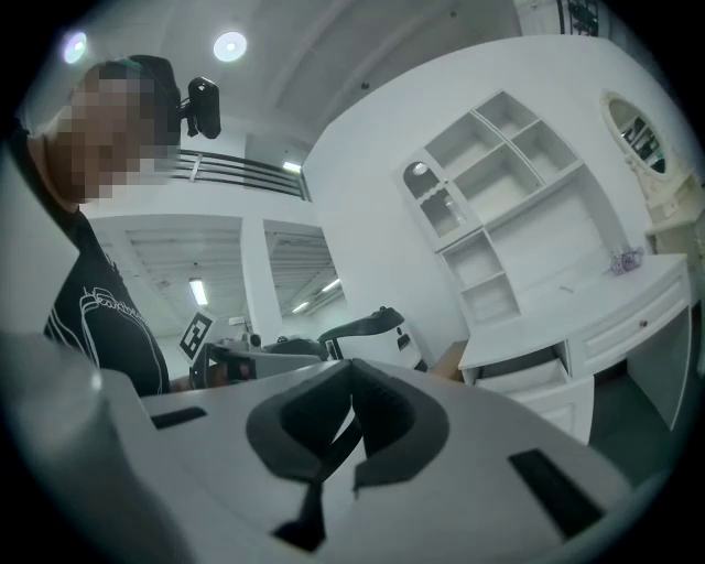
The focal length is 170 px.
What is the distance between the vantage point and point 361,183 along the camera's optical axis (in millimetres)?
1590

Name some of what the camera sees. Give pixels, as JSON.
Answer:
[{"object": "drawer", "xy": [527, 368]}]

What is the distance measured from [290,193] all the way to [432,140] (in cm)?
219.6

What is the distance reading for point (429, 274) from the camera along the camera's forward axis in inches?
46.72

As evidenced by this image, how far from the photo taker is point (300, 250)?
9.857ft

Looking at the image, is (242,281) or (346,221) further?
(242,281)

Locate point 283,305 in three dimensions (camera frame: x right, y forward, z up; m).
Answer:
(-2.453, 5.678, -0.916)

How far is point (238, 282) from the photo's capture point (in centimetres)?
306.9

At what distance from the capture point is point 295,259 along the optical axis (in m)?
3.254

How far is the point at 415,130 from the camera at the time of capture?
3.624ft

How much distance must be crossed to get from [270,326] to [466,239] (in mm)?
1477

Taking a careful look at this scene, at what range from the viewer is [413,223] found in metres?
1.241

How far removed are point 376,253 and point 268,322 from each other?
43.85 inches

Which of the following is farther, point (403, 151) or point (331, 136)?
point (331, 136)

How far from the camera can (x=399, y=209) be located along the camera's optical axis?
4.327ft

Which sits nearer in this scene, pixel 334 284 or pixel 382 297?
pixel 382 297

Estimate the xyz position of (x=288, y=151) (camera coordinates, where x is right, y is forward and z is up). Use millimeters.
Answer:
(-1513, 3213, 3046)

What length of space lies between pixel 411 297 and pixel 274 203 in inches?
73.53
